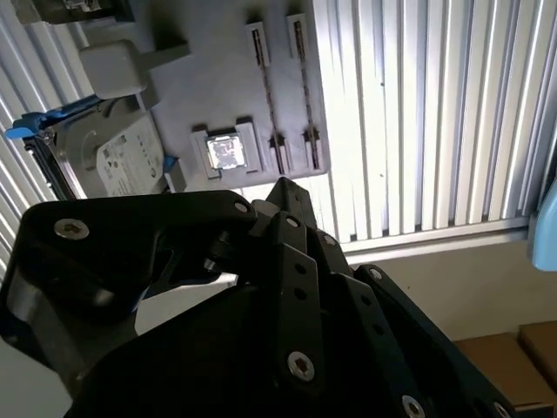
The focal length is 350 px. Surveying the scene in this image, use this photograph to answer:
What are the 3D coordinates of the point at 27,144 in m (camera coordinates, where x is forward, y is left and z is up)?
(0.208, 0.153, 0.039)

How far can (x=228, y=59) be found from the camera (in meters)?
0.32

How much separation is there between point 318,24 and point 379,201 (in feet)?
0.66

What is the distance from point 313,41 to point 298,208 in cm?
23.4

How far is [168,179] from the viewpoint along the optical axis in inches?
13.44

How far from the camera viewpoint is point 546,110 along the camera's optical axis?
0.35 meters

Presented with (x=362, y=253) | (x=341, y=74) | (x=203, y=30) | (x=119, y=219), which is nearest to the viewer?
(x=119, y=219)

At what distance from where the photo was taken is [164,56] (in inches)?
9.94

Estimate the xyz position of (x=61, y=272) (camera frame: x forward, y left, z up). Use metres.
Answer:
(0.067, 0.043, -0.013)

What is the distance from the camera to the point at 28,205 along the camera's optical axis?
0.41m

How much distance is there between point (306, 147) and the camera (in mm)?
339

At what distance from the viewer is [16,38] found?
318 mm

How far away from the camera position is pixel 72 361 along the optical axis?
0.06m

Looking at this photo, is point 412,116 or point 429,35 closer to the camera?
point 429,35

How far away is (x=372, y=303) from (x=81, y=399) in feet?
0.23

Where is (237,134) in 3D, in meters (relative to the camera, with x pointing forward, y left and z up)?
(0.345, 0.041, 0.074)

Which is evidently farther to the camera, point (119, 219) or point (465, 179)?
point (465, 179)

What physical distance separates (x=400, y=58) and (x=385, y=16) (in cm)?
4.0

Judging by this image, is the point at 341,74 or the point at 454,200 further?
the point at 454,200

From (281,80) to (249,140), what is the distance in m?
0.07

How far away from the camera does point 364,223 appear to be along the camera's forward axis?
0.42 metres

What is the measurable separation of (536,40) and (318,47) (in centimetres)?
20.2

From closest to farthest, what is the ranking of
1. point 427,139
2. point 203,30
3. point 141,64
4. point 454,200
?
1. point 141,64
2. point 203,30
3. point 427,139
4. point 454,200
